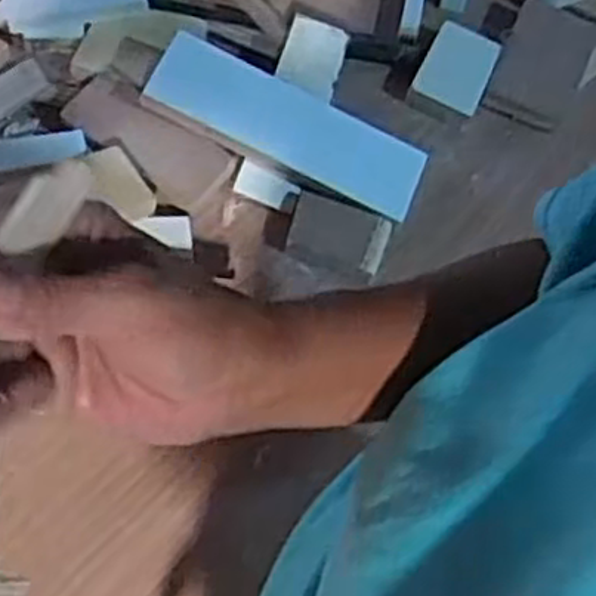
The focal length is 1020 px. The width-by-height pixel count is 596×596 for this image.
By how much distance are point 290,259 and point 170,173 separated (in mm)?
103

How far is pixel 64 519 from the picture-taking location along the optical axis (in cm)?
60.7

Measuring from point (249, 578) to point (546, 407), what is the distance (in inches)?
13.05

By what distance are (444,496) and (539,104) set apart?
0.516 meters

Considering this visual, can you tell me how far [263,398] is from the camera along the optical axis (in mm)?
348

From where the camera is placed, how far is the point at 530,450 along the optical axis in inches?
12.14

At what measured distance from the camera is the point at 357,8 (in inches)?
31.90

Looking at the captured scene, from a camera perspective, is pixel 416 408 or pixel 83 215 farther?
pixel 416 408

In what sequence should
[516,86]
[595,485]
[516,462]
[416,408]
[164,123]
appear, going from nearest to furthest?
[595,485], [516,462], [416,408], [164,123], [516,86]

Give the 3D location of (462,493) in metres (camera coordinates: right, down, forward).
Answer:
(0.051, 0.060, 0.320)

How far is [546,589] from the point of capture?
276mm

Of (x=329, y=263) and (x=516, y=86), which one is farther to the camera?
(x=516, y=86)

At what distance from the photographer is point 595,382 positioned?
1.000ft

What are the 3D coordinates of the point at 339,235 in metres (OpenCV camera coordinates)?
(0.028, -0.043, 0.702)

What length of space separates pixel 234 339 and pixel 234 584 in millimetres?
318

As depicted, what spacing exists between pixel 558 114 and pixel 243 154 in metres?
0.250

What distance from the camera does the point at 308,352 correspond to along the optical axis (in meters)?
0.359

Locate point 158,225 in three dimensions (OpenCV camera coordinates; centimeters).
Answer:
(-9.4, -4.9, 68.1)

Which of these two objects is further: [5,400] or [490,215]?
[490,215]

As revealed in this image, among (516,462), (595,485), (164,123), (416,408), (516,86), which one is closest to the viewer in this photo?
(595,485)

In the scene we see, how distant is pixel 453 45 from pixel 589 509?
0.567 metres

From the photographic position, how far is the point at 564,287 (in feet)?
1.178

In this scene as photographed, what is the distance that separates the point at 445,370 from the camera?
36.5 cm
